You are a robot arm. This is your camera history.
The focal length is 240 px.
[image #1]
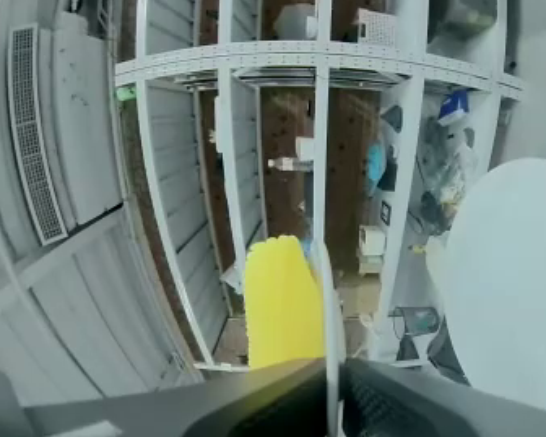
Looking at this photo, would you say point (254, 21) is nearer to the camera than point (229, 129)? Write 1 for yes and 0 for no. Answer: 0
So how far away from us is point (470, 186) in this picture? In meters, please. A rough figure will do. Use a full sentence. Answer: In this image, the depth of point (470, 186) is roughly 1.0m.
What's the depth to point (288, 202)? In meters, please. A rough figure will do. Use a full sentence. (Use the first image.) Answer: The range from the camera to point (288, 202) is 1.8m.
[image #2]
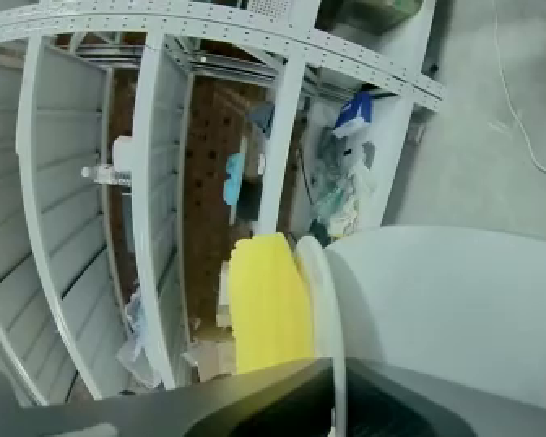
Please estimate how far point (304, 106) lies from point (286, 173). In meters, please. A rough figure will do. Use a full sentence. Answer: Point (304, 106) and point (286, 173) are 0.4m apart.
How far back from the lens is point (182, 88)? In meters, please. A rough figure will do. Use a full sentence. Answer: Seen from the camera, point (182, 88) lies at a depth of 1.1m.
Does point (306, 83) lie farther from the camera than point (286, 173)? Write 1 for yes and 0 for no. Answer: 0
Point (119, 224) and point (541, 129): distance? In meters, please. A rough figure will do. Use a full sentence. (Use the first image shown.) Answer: In the real scene, point (119, 224) and point (541, 129) are separated by 2.8m, point to point.
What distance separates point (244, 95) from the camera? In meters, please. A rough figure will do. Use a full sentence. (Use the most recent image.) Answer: Measured from the camera, point (244, 95) is 1.3m away.
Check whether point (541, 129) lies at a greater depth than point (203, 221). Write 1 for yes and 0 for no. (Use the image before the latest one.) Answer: 0
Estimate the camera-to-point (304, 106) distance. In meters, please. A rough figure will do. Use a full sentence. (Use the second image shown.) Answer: The range from the camera to point (304, 106) is 1.3m.
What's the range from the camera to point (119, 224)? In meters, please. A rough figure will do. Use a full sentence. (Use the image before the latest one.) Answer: From the lens, point (119, 224) is about 2.0m away.
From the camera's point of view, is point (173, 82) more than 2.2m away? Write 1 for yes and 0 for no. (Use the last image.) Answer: 0
